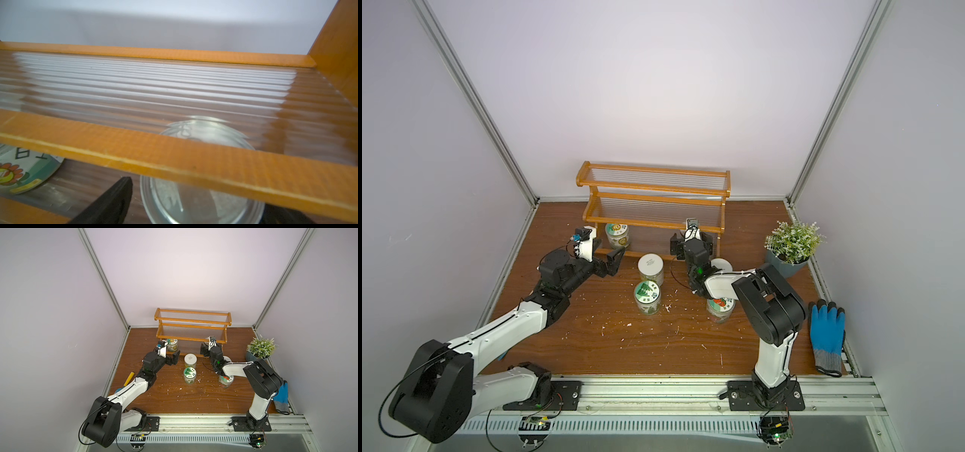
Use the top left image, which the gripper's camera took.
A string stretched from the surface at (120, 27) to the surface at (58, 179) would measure 13 inches.
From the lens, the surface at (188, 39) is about 12 inches away.
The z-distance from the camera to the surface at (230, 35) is 12 inches.
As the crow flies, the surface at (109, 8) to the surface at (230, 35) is 12 inches.
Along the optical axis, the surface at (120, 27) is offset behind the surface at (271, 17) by 2 inches.
